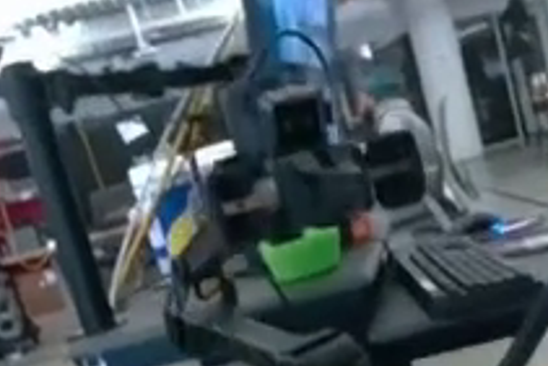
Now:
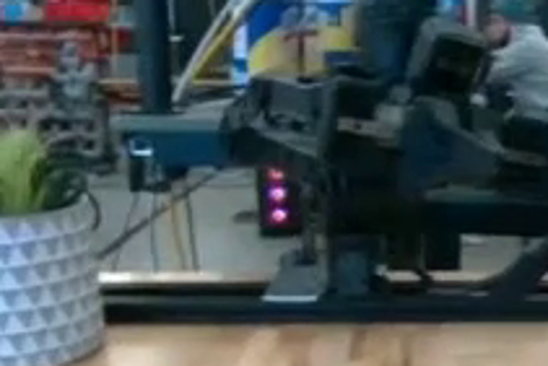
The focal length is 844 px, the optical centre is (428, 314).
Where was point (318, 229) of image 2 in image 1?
out of view
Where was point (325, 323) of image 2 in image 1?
out of view
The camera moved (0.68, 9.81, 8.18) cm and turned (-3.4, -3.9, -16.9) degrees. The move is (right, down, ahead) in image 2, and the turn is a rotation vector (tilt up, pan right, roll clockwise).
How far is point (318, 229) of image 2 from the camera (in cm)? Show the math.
Match in image 1: out of view, so can't triangulate
Depth ≈ 76.7 cm
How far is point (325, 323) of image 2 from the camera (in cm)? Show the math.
Match in image 1: out of view, so can't triangulate
Depth ≈ 68.2 cm
